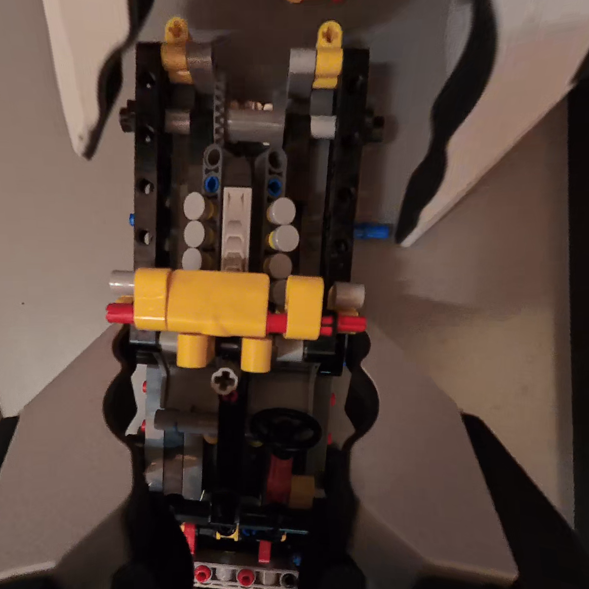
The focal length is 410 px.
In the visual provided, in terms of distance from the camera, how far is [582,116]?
6.45 inches

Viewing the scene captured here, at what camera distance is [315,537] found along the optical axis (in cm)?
12.8

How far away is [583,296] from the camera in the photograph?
0.164 metres

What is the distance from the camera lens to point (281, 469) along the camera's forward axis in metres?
0.126

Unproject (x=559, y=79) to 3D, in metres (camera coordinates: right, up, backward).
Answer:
(0.056, 0.045, -0.105)

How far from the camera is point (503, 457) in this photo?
0.081 meters

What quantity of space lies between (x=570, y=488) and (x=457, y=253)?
0.347ft

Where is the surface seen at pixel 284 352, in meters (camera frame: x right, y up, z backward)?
(-0.004, -0.018, -0.114)

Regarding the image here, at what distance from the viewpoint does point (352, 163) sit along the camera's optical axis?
0.458 feet

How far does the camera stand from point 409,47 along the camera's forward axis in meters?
0.166

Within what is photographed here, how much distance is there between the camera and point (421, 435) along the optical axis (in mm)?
85

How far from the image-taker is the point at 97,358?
10.0 centimetres

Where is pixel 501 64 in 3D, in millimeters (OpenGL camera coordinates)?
(43, 47, -102)
